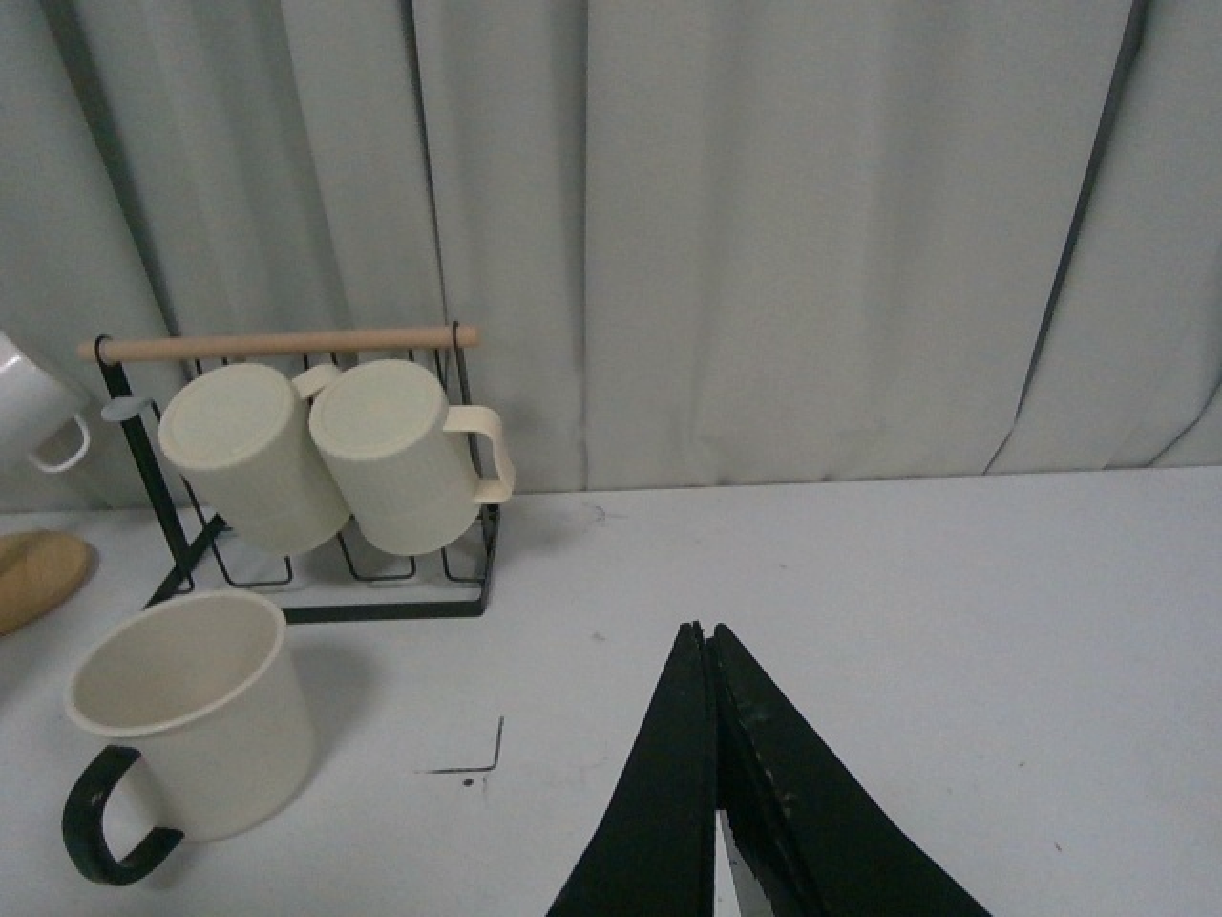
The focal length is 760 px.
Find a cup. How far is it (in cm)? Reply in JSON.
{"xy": [189, 719], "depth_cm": 31.7}
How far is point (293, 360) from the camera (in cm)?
48.9
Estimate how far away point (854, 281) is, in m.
0.53
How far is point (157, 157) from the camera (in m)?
0.47
